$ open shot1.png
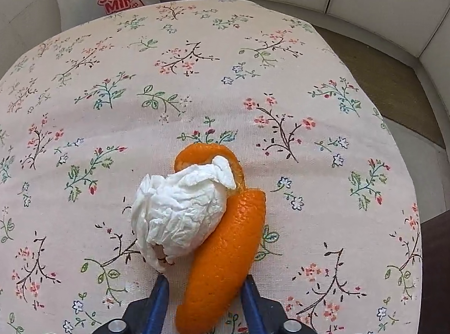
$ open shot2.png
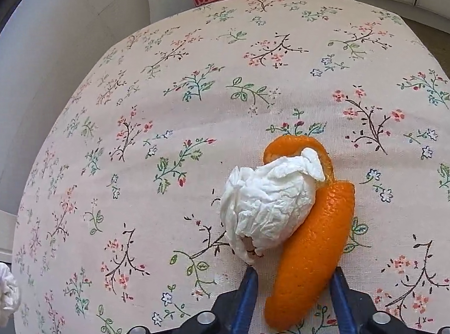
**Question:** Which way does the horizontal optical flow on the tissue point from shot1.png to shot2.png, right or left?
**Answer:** right

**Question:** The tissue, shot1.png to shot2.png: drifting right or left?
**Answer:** right

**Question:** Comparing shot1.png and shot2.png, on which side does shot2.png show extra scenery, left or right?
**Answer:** left

